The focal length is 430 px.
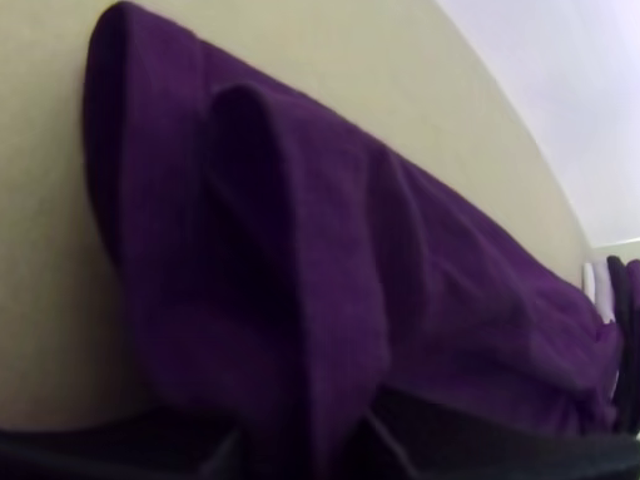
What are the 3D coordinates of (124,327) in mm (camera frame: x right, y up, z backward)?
(-43, -19, -87)

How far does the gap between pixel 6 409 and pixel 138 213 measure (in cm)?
5.0

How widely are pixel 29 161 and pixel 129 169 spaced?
2.4 centimetres

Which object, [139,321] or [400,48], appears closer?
[139,321]

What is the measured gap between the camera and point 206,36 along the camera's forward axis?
0.121m

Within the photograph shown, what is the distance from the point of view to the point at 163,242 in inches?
3.44

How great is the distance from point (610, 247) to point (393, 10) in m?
1.282

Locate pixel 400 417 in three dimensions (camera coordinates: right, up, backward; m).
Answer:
(0.014, -0.030, -0.068)

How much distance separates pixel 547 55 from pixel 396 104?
16.78 inches

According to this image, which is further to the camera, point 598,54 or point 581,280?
point 581,280

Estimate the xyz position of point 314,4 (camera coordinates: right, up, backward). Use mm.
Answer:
(-1, 104, -171)

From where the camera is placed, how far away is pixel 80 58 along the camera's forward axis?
3.50 inches

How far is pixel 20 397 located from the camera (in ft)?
0.219

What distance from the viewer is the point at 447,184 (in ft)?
0.768

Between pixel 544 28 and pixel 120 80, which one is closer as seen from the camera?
pixel 120 80

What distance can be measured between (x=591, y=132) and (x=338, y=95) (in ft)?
2.186

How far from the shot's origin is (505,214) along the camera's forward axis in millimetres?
315

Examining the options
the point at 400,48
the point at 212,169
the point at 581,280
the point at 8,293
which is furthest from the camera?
the point at 581,280

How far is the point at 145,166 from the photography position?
0.287 ft

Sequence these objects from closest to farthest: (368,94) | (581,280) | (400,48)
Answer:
(368,94), (400,48), (581,280)

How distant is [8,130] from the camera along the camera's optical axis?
0.074 meters

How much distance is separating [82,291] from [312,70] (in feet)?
0.389

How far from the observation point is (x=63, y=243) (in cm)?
8.1
